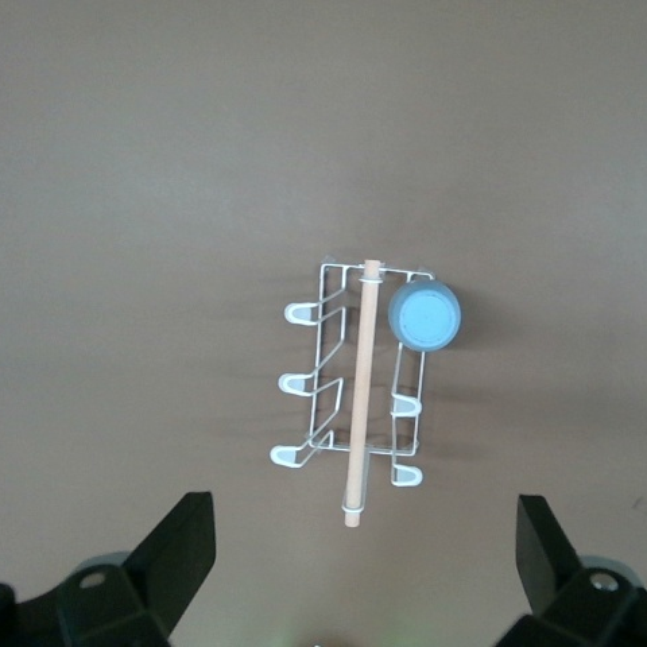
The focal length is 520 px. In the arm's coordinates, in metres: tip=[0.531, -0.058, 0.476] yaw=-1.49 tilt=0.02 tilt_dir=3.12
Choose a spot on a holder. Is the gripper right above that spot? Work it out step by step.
Holder: at (364, 392)
Where the gripper would land: (390, 337)
Error right in the image: about -0.021 m
Error up in the image: about -0.029 m
Image right, in the arm's axes = (cos(yaw), sin(yaw)) = (cos(-1.49), sin(-1.49)) = (0.081, -0.997)
Image up, in the arm's axes = (-sin(yaw), cos(yaw)) = (0.997, 0.081)
Move = error right * image right + error up * image up = -0.021 * (0.081, -0.997) + (-0.029) * (0.997, 0.081) = (-0.031, 0.019) m
New position = tip + move = (0.531, -0.058) + (-0.031, 0.019) = (0.500, -0.039) m
Distance to move = sqrt((-0.031)^2 + 0.019^2) = 0.036 m
Lined up (within 0.02 m)? 0.036 >= 0.02, so no
